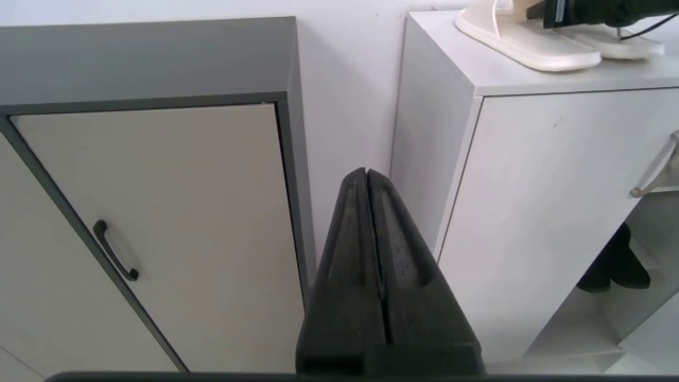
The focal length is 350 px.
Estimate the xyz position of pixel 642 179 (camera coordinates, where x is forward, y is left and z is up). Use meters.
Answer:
(0.430, -0.384, 0.021)

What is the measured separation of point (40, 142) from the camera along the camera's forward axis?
0.331 m

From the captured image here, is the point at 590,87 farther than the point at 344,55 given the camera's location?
No

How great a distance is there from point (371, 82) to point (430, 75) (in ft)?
0.616

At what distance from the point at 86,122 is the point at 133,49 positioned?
0.154 meters

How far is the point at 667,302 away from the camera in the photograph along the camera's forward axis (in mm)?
637

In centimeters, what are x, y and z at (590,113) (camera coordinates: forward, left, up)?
(36.2, -26.8, 8.8)

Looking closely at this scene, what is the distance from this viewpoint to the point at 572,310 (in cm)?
80.8

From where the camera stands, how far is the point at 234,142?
13.90 inches

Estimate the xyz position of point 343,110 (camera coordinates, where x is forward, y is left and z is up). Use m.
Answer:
(0.667, -0.010, 0.165)

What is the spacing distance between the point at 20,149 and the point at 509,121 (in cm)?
49.0

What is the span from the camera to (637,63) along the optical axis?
1.204 feet

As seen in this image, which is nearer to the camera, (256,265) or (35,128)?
(35,128)

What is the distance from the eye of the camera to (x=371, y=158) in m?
0.737

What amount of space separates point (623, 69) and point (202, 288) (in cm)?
57.8

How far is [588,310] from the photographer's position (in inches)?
31.73

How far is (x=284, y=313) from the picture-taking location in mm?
557

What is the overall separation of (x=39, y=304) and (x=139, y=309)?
131 millimetres

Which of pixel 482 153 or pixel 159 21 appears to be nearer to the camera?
pixel 482 153

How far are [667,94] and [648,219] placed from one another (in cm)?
45.0

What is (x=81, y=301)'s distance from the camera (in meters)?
0.493
